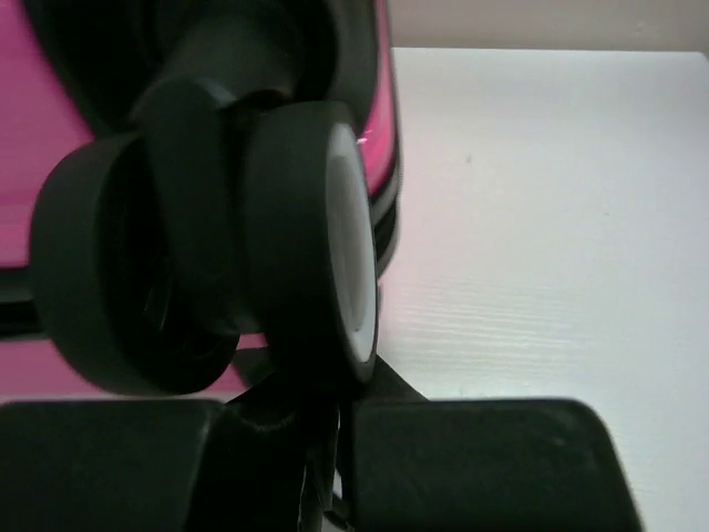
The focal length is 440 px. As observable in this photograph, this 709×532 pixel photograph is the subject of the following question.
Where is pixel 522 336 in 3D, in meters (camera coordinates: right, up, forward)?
(0.106, -0.040, 0.270)

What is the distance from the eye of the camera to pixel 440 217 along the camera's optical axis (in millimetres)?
341

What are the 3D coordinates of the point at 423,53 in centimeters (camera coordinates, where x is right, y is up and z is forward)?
(8.9, 27.4, 54.1)

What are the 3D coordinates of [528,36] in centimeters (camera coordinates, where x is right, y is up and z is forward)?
(20.2, 27.1, 49.1)

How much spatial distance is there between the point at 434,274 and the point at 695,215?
0.22m

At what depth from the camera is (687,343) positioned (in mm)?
258

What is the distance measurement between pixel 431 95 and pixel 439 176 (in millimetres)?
144

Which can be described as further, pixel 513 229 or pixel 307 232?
pixel 513 229

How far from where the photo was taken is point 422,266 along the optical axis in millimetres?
312

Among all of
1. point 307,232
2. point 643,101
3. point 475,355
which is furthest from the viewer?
point 643,101

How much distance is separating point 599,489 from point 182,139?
0.07m

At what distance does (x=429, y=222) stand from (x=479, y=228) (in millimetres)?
38

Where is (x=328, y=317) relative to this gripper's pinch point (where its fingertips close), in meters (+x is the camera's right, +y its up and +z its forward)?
(0.001, 0.012, -0.079)

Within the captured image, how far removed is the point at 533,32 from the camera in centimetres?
48.8

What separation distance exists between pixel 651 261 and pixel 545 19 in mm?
324

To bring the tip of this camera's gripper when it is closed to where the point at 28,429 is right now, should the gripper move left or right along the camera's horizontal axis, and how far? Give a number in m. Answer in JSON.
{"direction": "left", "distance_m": 0.019}

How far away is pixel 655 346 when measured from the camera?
0.26 metres

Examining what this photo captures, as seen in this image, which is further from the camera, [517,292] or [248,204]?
[517,292]

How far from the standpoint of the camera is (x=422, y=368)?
0.26 metres

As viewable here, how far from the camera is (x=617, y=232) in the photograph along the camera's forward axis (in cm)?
32.3

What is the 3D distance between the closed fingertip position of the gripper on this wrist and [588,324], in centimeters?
19.6

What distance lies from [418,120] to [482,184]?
114 millimetres

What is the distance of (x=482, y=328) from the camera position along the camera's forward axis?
27.6cm

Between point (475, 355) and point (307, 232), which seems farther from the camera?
point (475, 355)

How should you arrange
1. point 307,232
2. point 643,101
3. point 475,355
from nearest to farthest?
point 307,232 → point 475,355 → point 643,101

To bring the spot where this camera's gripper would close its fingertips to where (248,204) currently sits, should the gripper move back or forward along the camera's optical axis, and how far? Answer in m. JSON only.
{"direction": "back", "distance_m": 0.081}

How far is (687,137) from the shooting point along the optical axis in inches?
15.82
